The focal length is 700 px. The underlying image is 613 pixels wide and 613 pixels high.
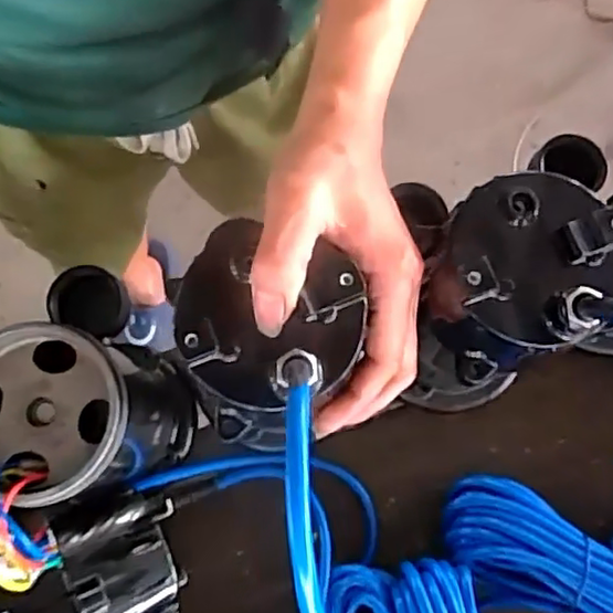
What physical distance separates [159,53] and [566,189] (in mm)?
249

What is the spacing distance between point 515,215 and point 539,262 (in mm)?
25

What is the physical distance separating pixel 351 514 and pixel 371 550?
2.9 cm

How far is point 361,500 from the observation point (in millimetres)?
522

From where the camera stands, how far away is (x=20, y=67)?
42.5 cm

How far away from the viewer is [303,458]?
23.5 centimetres

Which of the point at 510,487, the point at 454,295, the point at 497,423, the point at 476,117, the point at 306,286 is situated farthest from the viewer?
the point at 476,117

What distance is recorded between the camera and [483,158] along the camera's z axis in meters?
1.439

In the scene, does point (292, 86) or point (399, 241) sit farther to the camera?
point (292, 86)

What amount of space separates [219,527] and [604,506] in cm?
28.9

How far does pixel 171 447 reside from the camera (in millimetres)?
490

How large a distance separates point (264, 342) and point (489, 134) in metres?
1.270

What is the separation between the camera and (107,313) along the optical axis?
1.681ft

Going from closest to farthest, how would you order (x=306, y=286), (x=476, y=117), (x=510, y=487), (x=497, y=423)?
1. (x=306, y=286)
2. (x=510, y=487)
3. (x=497, y=423)
4. (x=476, y=117)

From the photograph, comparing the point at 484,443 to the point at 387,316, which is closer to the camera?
the point at 387,316

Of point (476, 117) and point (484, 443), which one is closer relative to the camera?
point (484, 443)

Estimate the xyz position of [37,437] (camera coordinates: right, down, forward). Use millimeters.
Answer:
(-139, 68, 366)

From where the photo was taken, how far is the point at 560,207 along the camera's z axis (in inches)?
12.70

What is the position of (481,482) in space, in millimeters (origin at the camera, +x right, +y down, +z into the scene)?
(127, 127, 508)

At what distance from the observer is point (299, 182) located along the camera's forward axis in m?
0.307

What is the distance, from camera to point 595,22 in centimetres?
152.4

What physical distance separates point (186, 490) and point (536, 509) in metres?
0.243

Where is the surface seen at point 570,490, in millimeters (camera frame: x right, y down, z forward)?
(201, 140, 530)
